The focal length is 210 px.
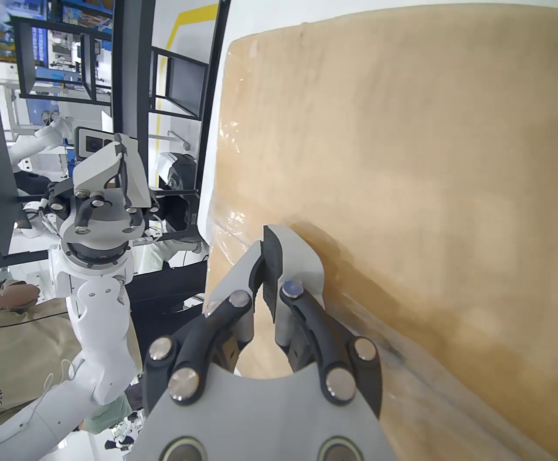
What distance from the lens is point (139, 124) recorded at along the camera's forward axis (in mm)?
463

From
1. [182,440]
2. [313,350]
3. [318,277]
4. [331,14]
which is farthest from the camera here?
[331,14]

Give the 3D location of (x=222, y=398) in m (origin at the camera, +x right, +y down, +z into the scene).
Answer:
(-0.015, 0.046, 0.057)

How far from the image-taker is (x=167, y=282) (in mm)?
811

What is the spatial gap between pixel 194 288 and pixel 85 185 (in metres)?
0.77

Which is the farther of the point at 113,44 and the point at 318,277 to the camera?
the point at 113,44

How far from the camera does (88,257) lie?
233 mm

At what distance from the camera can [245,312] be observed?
82 millimetres

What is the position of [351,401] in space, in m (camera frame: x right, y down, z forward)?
(0.020, 0.047, 0.058)

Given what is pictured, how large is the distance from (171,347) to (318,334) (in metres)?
0.05

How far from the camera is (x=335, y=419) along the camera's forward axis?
0.06 meters

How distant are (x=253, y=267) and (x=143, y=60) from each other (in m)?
0.55

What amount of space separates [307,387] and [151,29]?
2.032 feet

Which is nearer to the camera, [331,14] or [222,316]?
[222,316]

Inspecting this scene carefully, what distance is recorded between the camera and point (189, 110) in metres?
1.44

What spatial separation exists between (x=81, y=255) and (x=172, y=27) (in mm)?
2232

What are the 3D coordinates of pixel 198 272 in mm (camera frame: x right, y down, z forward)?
(-338, 180, 901)

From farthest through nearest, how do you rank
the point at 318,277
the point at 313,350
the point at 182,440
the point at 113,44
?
the point at 113,44 > the point at 318,277 > the point at 313,350 > the point at 182,440

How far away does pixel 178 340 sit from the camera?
0.245 ft

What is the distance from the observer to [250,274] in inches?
3.96

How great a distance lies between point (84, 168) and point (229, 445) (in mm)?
204

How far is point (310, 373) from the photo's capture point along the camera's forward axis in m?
0.06

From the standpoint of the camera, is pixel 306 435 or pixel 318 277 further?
pixel 318 277
